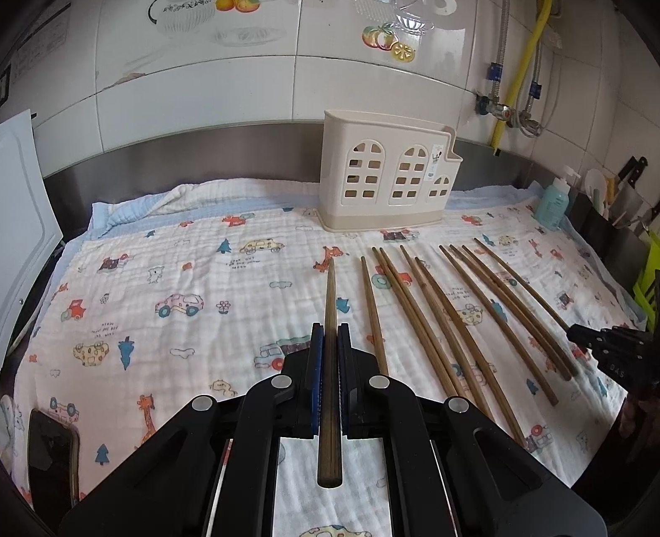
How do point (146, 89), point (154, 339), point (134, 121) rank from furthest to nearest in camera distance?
point (134, 121) > point (146, 89) > point (154, 339)

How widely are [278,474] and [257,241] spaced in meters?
0.242

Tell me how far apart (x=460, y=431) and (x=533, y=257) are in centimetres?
41.6

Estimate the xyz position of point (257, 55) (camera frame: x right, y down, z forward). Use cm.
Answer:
(-10.5, -30.5, 26.4)

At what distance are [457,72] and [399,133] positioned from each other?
0.972ft

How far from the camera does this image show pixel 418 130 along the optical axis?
0.813ft

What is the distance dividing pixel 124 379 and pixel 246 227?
0.748 ft

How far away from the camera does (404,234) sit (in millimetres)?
329

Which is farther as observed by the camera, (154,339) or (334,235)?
(334,235)

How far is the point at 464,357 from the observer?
192mm

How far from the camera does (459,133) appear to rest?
43.4cm

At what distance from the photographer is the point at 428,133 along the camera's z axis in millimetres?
253

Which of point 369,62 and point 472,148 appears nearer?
point 369,62

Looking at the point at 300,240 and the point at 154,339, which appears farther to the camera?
the point at 300,240

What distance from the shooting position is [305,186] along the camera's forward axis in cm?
39.1

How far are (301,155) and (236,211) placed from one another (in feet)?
0.429

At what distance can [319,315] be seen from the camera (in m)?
0.223

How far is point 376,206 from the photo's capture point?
0.311 metres

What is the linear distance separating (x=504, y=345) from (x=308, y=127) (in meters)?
0.378

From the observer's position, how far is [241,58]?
260mm

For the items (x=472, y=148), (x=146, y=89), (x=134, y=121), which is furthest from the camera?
(x=472, y=148)

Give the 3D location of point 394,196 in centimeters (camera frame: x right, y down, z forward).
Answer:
(8.0, -9.0, 30.7)

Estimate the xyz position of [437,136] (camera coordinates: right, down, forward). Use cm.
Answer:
(12.7, -15.7, 25.8)
